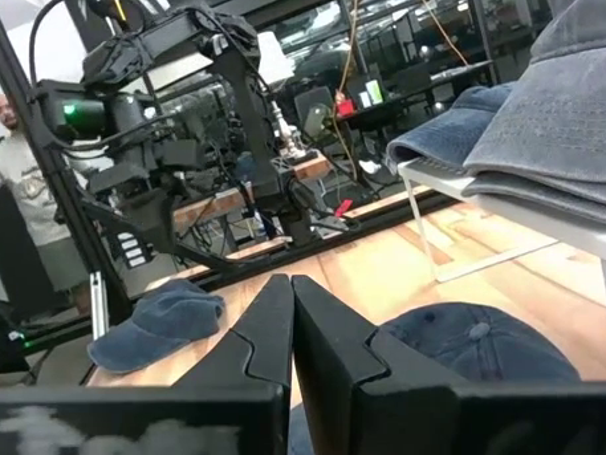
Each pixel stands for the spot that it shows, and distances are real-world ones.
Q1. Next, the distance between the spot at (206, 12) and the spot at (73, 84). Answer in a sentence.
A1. Taking depth into account, the spot at (206, 12) and the spot at (73, 84) are 10.2 inches apart.

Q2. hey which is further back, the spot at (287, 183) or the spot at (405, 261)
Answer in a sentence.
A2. Of the spot at (287, 183) and the spot at (405, 261), the one farther from the camera is the spot at (287, 183).

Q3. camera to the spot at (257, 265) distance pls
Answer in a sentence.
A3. The spot at (257, 265) sits 32.2 inches from the camera.

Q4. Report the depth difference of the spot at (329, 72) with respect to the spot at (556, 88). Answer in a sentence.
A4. Along the depth axis, the spot at (329, 72) lies beyond the spot at (556, 88) by 133.1 inches.

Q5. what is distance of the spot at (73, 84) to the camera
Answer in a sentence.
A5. The spot at (73, 84) sits 19.1 inches from the camera.

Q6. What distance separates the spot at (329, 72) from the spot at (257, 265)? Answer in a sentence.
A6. The Euclidean distance from the spot at (329, 72) to the spot at (257, 265) measures 123.8 inches.

